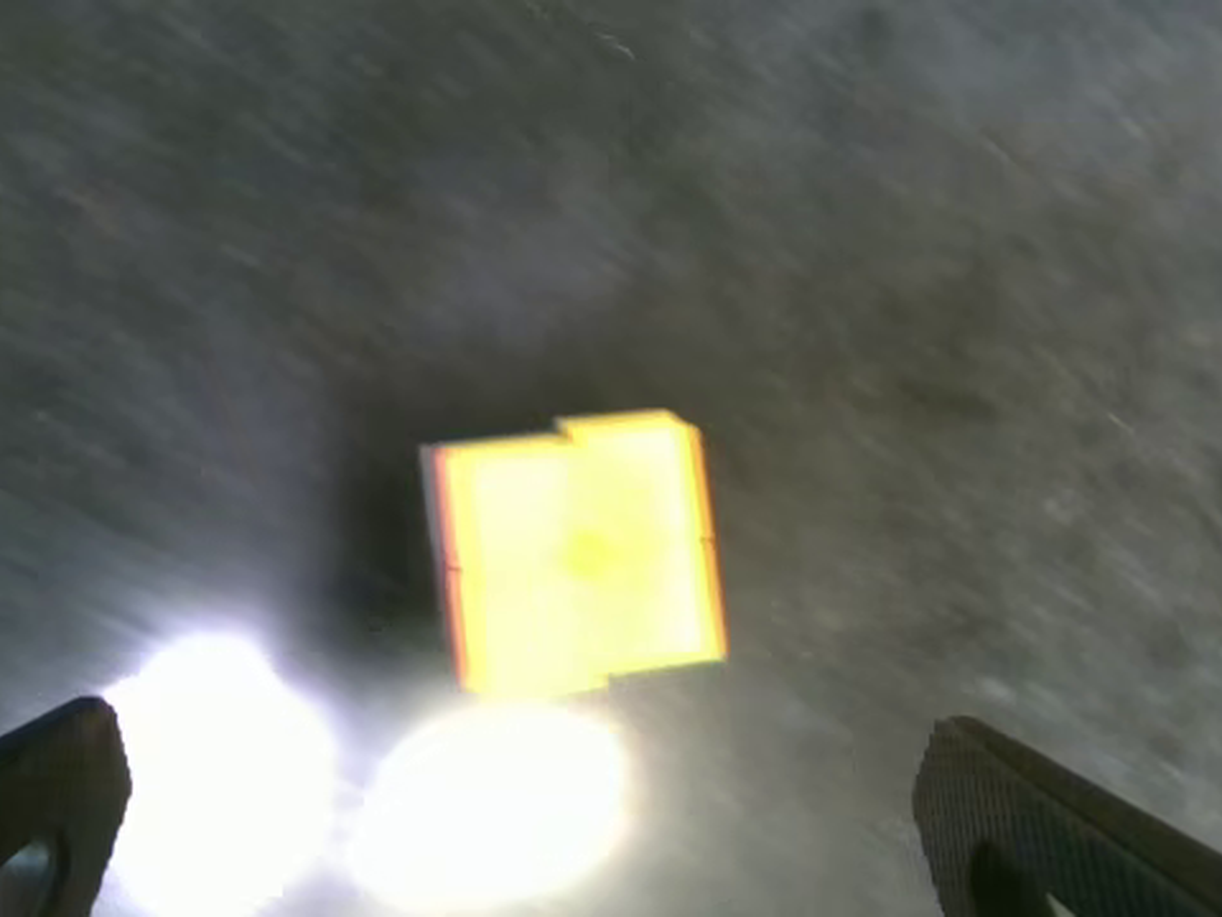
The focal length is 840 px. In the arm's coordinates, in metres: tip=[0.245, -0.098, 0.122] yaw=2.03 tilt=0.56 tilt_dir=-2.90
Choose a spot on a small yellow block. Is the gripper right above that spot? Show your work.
Small yellow block: pixel (579, 554)
Going straight down, the gripper lands at: (483, 639)
Gap right in the image ~ 0.020 m
Gap up in the image ~ 0.017 m
Image right, in the arm's axes = (cos(yaw), sin(yaw)) = (cos(2.03), sin(2.03)) = (-0.443, 0.896)
Image up, in the arm's axes = (-sin(yaw), cos(yaw)) = (-0.896, -0.443)
Move = gap right * image right + gap up * image up = 0.020 * (-0.443, 0.896) + 0.017 * (-0.896, -0.443) = (-0.024, 0.010) m
Target = tip + move = (0.245, -0.098) + (-0.024, 0.010) = (0.221, -0.088) m
Distance to move = sqrt((-0.024)**2 + 0.010**2) = 0.026 m
Lined up (within 0.02 m)? 0.026 >= 0.02, so no
